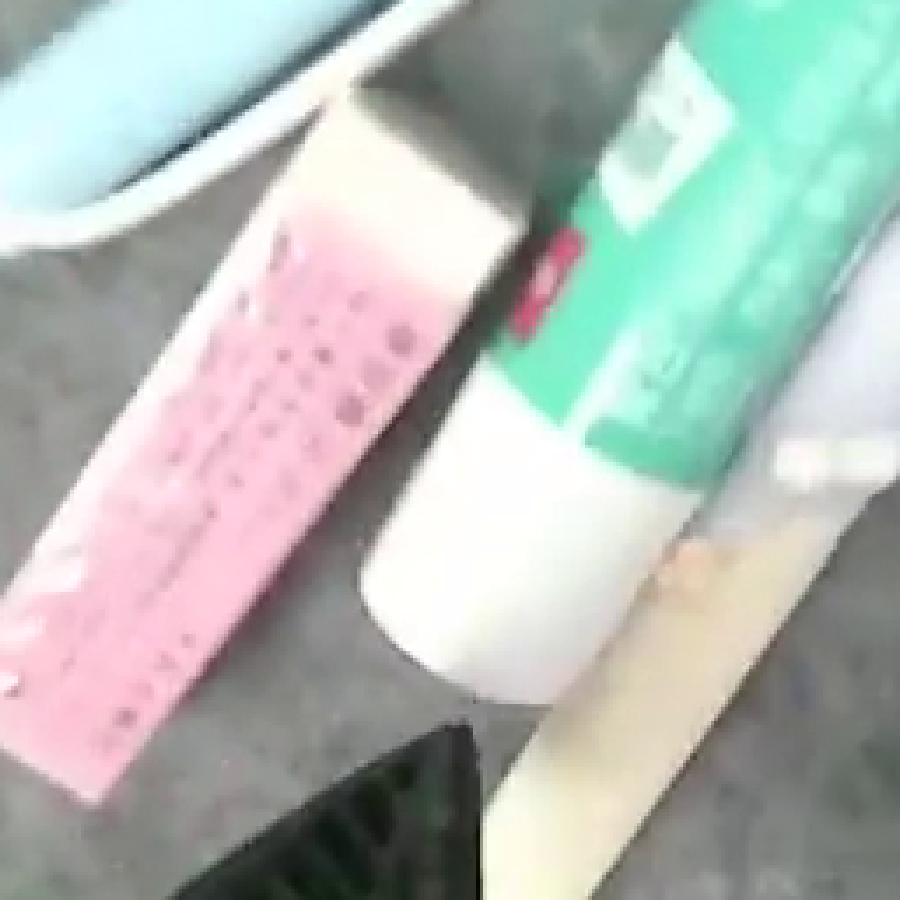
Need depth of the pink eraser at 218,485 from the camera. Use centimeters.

12.1 centimeters.

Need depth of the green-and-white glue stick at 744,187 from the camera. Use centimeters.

11.0 centimeters.

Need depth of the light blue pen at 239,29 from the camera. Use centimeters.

11.8 centimeters.

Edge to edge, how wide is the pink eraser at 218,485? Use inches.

0.6 inches.

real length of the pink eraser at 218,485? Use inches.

2.3 inches.

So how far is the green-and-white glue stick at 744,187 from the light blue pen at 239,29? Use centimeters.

4.0 centimeters.

